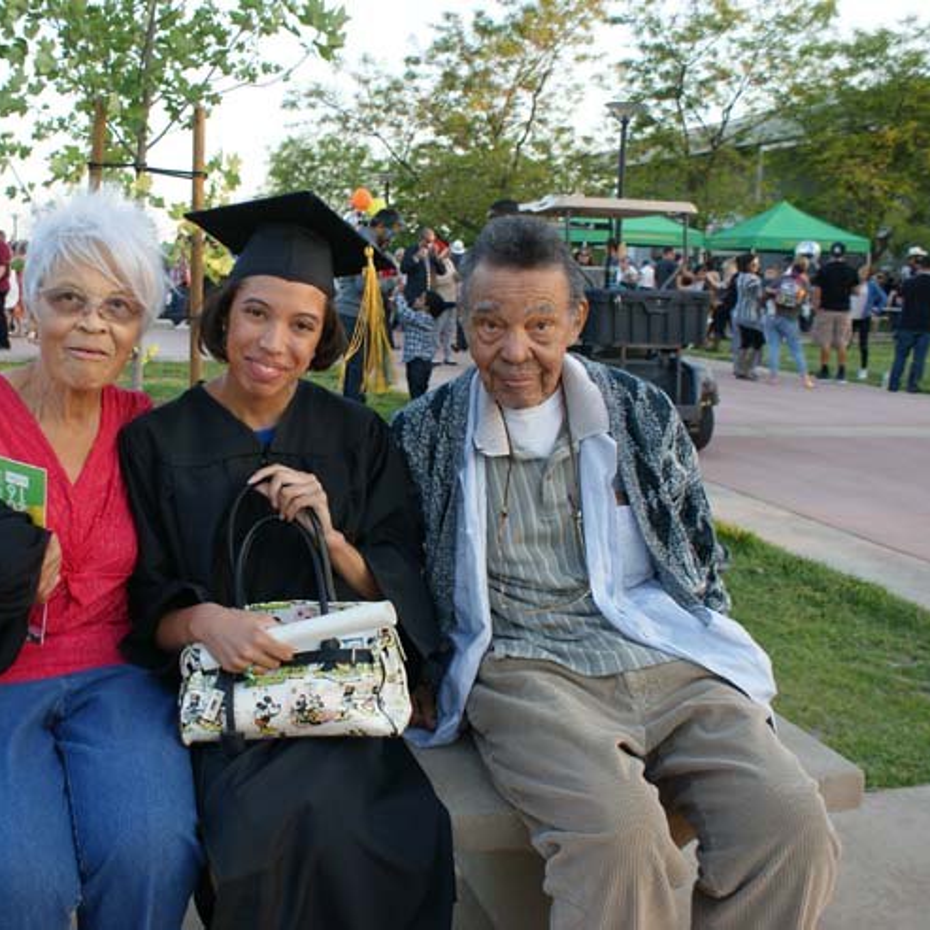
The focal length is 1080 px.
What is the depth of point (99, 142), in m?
3.737
